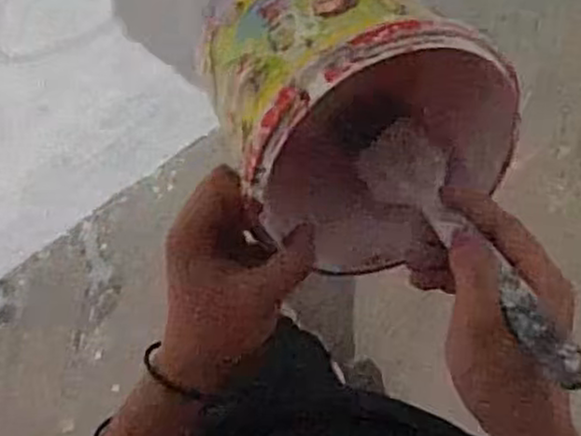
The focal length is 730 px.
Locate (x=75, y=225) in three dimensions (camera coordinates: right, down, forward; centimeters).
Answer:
(-47.4, 1.6, 160.2)

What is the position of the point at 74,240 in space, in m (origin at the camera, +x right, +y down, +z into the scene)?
(-0.477, 0.049, 1.605)

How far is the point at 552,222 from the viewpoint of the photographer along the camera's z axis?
5.119 ft

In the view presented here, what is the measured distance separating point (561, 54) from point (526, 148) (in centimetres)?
24.0

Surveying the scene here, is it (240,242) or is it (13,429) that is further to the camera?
(13,429)

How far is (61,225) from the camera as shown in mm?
1592

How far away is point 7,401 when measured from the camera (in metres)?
1.67

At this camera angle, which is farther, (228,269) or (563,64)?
(563,64)

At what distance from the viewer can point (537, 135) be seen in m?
1.60

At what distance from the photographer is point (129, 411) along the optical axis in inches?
17.46

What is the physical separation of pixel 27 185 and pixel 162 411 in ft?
2.71

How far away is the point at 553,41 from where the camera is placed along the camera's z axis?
5.326 feet

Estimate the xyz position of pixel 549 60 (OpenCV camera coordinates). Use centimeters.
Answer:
(58.1, -35.4, 163.0)

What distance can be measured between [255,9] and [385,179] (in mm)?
134

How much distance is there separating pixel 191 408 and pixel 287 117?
20.4cm

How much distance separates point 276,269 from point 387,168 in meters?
0.11

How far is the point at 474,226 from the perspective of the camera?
41.8 cm

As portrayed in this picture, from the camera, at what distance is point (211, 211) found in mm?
416

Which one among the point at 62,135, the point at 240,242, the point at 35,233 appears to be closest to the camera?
the point at 240,242

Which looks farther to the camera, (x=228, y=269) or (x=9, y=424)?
(x=9, y=424)

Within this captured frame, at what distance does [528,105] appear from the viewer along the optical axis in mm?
1634

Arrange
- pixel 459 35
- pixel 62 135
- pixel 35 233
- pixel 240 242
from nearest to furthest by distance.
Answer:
1. pixel 459 35
2. pixel 240 242
3. pixel 62 135
4. pixel 35 233

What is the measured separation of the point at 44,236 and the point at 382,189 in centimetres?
126.3
